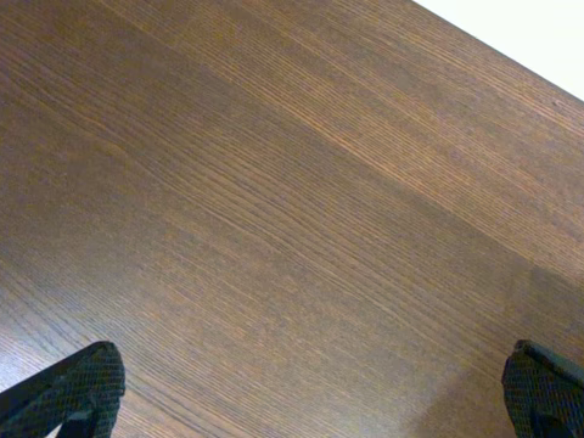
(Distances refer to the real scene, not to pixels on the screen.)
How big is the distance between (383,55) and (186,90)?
0.179 m

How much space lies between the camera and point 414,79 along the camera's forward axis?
1.144ft

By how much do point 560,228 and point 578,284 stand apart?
5.2 centimetres

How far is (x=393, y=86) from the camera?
34.9cm

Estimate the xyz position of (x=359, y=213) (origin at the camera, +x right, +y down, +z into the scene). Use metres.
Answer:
(0.059, -0.005, 0.342)

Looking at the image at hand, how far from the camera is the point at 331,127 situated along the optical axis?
349 millimetres

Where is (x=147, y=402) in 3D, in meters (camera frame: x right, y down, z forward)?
(-0.121, 0.154, 0.340)

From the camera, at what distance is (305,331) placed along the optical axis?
1.107 ft

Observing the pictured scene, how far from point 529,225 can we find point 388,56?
197 millimetres

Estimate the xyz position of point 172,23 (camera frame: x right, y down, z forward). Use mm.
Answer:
(-107, -176, 363)

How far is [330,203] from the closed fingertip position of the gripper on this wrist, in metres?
0.255

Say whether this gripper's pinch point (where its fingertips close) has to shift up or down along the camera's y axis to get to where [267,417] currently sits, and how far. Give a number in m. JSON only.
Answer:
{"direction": "down", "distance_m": 0.134}

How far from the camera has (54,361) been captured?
1.136ft

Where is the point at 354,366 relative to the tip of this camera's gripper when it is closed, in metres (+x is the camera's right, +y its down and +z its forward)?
(0.047, 0.092, 0.238)

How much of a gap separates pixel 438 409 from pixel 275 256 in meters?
0.192

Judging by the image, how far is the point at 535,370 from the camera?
79mm

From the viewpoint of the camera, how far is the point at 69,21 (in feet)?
1.208

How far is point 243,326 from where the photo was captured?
1.116 ft

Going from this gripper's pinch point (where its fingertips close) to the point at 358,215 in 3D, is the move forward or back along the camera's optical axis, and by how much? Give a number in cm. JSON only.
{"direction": "forward", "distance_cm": 24.7}

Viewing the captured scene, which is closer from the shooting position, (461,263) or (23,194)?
(461,263)

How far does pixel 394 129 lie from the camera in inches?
13.63

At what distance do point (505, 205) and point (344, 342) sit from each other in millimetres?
186
